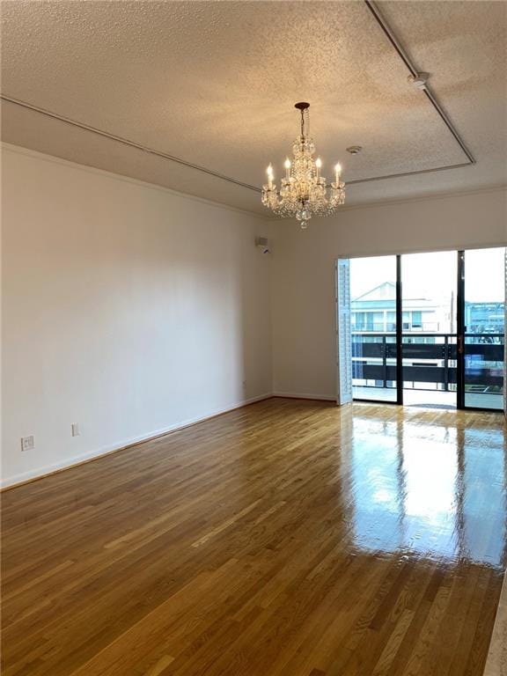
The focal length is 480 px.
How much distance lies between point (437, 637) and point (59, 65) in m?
3.63

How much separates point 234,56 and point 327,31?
1.82 feet

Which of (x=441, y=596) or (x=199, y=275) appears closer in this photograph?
(x=441, y=596)

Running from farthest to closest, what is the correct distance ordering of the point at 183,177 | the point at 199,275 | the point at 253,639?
the point at 199,275 → the point at 183,177 → the point at 253,639

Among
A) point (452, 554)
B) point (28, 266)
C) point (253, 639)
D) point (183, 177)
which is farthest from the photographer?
point (183, 177)

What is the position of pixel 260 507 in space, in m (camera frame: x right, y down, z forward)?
(0.06, 1.27, 3.62)

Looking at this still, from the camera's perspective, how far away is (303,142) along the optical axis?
144 inches

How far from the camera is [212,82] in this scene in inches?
123

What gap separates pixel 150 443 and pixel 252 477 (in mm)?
1682

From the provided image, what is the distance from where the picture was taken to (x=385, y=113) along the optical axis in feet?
12.2

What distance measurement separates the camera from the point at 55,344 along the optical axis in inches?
180

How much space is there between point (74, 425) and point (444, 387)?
18.2 feet

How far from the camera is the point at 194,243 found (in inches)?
251

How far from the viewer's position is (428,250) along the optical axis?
6781mm

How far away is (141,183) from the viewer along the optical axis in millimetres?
5488

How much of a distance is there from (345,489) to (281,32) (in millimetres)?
3238

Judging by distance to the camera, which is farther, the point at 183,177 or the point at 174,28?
the point at 183,177

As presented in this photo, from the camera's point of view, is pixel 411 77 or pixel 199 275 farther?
pixel 199 275

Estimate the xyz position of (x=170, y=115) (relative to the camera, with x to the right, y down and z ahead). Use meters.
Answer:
(-0.63, -1.68, 3.65)

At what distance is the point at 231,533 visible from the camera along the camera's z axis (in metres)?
3.21

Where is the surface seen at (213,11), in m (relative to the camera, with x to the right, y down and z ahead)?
(-0.20, -1.62, 2.38)

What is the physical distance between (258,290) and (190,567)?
543cm

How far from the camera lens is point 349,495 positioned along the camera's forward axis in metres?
3.82
